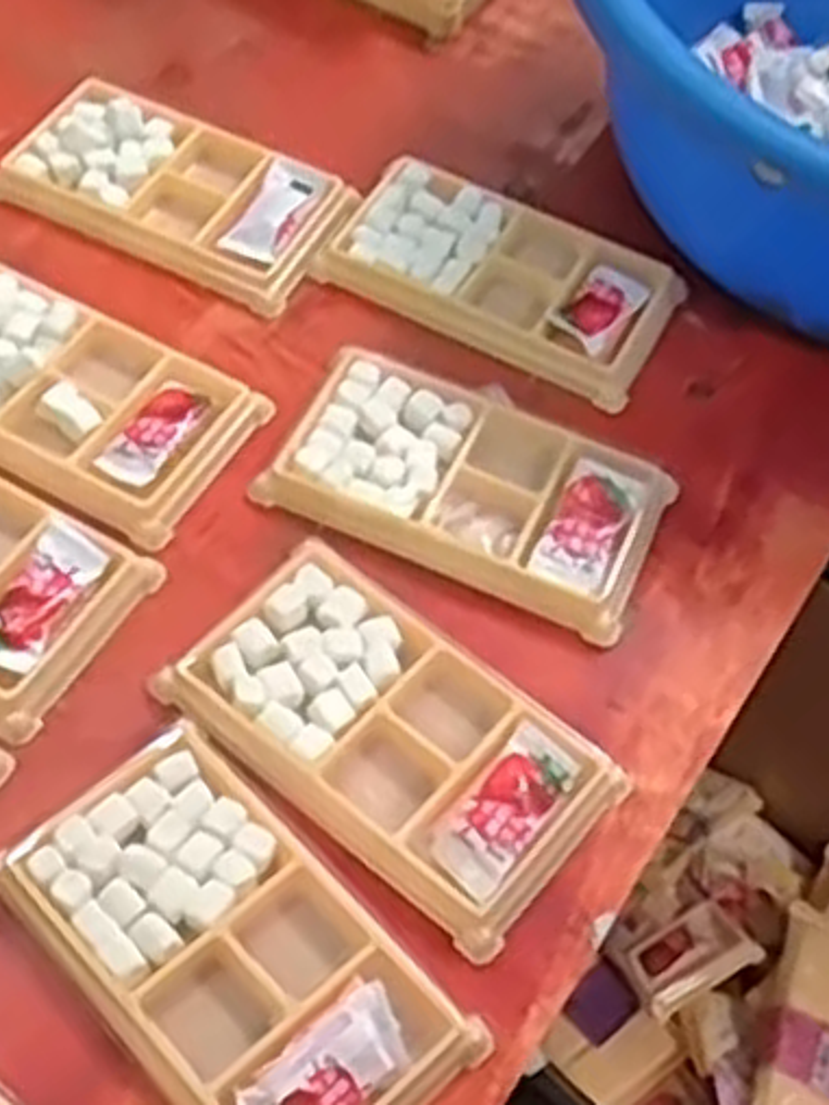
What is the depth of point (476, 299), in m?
0.58
